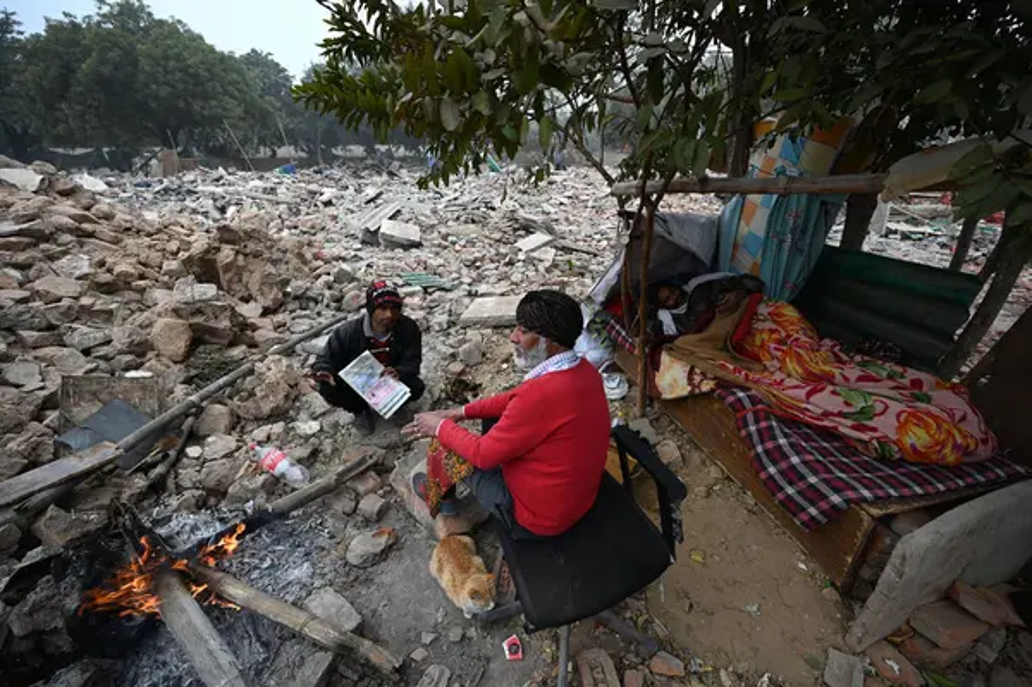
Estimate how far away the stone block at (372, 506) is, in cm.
279.5
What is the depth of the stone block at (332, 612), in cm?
214.8
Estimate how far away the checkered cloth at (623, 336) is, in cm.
398.8
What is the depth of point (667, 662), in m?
2.038
